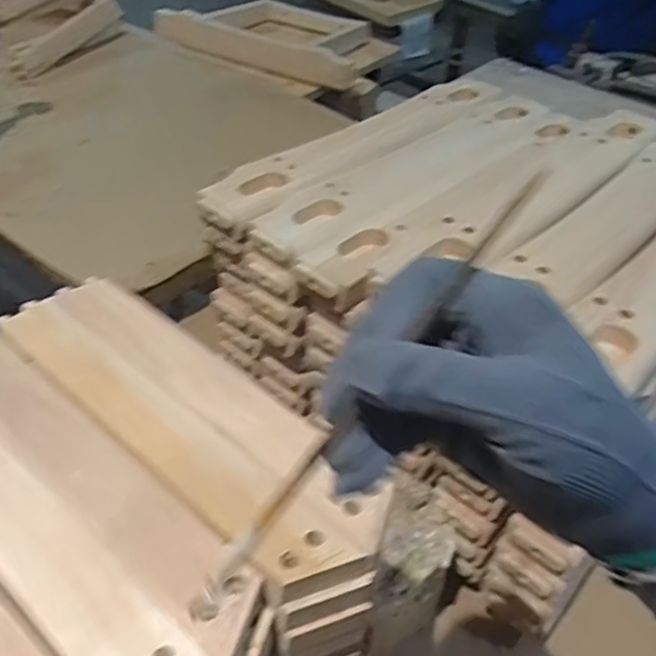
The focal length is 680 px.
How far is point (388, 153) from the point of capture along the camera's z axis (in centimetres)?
78.2

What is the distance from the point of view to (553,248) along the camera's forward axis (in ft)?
2.286

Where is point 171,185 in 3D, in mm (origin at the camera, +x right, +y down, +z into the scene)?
(-246, -225, 1075)

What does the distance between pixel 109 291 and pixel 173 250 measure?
0.434 metres

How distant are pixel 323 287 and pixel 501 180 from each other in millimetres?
288

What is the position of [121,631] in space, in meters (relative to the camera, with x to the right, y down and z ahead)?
(-0.095, 0.140, 0.315)

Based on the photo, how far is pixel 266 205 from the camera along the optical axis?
26.31 inches

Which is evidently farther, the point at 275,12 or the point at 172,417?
the point at 275,12

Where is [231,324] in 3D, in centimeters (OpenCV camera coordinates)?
(-10.6, -0.4, 75.3)

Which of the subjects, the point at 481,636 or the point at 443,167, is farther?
the point at 443,167

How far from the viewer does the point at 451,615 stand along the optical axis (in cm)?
68.1

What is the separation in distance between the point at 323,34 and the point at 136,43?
1.559ft

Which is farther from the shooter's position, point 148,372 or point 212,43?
point 212,43

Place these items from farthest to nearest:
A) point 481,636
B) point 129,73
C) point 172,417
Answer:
point 129,73, point 481,636, point 172,417

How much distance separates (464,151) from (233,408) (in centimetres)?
51.6

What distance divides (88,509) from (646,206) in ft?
1.949

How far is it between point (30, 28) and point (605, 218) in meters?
1.402

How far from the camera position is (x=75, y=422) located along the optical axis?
405 millimetres

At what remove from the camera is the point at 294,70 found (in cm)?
157.6

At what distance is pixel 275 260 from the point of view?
63.6 centimetres

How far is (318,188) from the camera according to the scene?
706mm

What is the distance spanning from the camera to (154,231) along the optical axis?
3.185ft

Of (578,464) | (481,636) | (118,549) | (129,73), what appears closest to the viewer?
(578,464)
